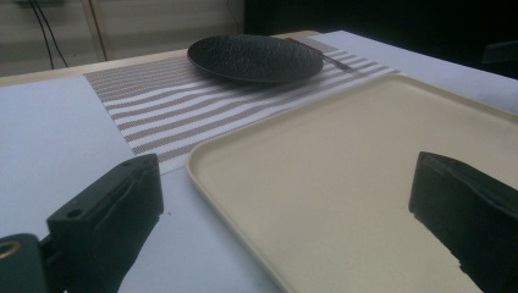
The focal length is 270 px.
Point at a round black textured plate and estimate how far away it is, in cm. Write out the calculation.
Position in the image: (242, 57)
Edge pixels: (187, 52), (321, 64)
Size in pixels = sqrt((321 - 187)^2 + (64 - 52)^2) = 135 px
Physical size ≈ 20.5 cm
Depth = focal length * physical size / size in pixels = 270 * 20.5 / 135 = 41.0 cm
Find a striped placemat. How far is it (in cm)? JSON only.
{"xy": [174, 106], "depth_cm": 31.4}
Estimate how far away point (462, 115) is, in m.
0.34
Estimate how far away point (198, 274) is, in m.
0.16
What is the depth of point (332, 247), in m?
0.18
